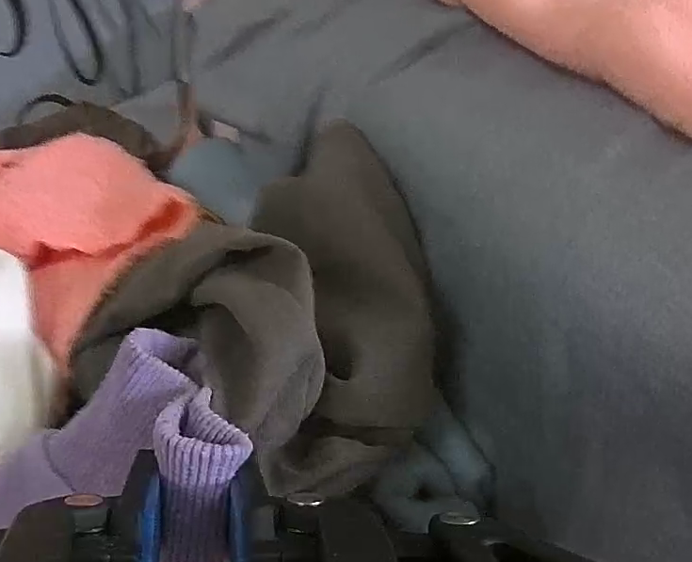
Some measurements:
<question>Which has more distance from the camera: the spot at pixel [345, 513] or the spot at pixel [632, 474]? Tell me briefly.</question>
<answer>I'd go with the spot at pixel [632, 474].</answer>
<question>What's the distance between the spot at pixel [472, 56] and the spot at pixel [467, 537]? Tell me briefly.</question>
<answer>They're about 0.216 meters apart.</answer>
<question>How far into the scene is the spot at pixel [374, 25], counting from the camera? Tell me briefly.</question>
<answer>It's about 0.314 meters away.</answer>
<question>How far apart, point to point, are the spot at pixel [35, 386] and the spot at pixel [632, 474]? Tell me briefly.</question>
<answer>Approximately 0.186 meters.</answer>
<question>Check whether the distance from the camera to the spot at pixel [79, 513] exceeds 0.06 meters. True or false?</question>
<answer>true</answer>
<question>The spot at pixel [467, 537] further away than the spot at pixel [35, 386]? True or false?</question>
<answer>false</answer>
